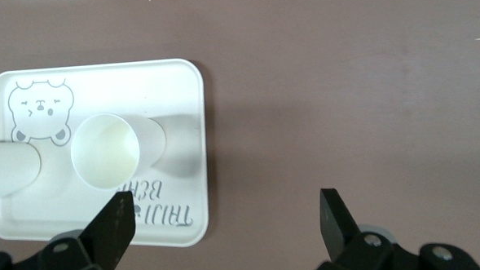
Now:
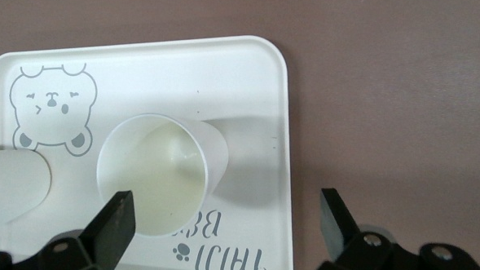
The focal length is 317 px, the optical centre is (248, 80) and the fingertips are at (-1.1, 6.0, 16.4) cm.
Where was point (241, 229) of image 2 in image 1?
[175, 192]
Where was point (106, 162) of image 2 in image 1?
[76, 150]
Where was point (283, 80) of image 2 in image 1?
[200, 89]
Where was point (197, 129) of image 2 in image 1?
[139, 124]
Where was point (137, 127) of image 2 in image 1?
[98, 123]
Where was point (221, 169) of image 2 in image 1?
[158, 150]
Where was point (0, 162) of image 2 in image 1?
[1, 152]
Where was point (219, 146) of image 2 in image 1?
[158, 135]
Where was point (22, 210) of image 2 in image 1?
[19, 186]
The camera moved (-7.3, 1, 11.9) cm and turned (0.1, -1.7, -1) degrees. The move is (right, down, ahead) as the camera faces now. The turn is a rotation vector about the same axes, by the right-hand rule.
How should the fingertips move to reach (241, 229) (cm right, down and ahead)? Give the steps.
Same point in image 1: (175, 192)
Lens distortion: small
With the camera's turn undone = (175, 192) rotated by (-0.1, 1.7, 1) degrees = (183, 191)
Shift in x = 183 - 241 = -58 px
Pixels from centre = 183 - 248 = -65 px
Depth = (focal length × move right - pixels from centre × move ahead) / shift = (317 × (-7.3) - (-65) × 11.9) / (-58) = (-2314.1 - (-773.5)) / (-58) = -1540.6 / (-58) = 26.6 cm
Right of the camera = (x - centre x) × depth / focal length = (241 - 248) × 26.6 / 317 = -0.6 cm
Down from the camera = (y - centre y) × depth / focal length = (229 - 80) × 26.6 / 317 = 12.5 cm
Offset = (right, down, depth) - fingertips = (-0.6, 12.5, 26.6) - (-1.1, 6.0, 16.4) = (0.5, 6.5, 10.2) cm
Would closing now pinch that exact spot? no
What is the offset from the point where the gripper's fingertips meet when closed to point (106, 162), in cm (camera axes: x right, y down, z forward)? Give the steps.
Same point in image 1: (76, 150)
Lens distortion: small
With the camera's turn undone = (76, 150) rotated by (-0.1, 1.7, 1) degrees = (87, 147)
Shift in x = 87 - 106 = -19 px
Pixels from centre = 87 - 248 = -161 px
Depth = (focal length × move right - pixels from centre × move ahead) / shift = (317 × (-7.3) - (-161) × 11.9) / (-19) = (-2314.1 - (-1915.9)) / (-19) = -398.2 / (-19) = 21.0 cm
Right of the camera ≈ -9.5 cm
Down from the camera ≈ 5.5 cm
Offset = (right, down, depth) - fingertips = (-9.5, 5.5, 21.0) - (-1.1, 6.0, 16.4) = (-8.4, -0.5, 4.6) cm
Would closing now pinch that exact spot? no
